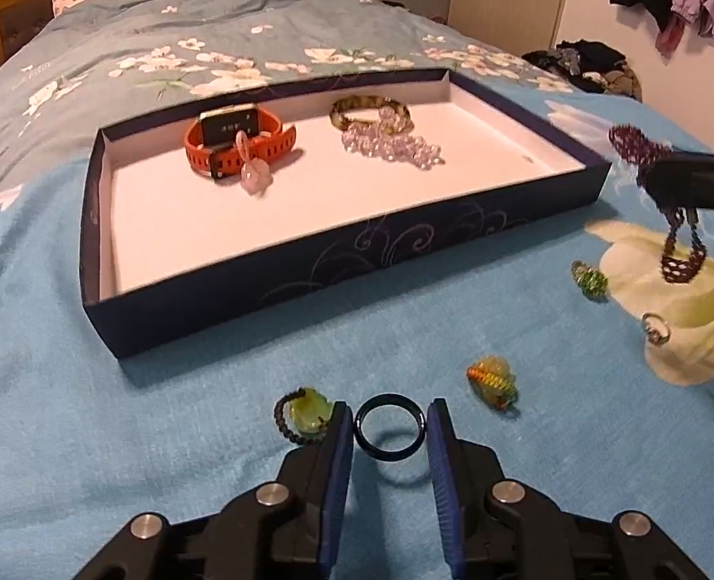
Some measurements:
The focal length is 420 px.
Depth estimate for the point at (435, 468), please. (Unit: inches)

3.8 inches

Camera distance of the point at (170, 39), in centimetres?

73.7 centimetres

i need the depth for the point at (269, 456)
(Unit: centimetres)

12.8 centimetres

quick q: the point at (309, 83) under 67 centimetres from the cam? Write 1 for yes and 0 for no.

1

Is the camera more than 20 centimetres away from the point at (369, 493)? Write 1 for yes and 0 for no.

0

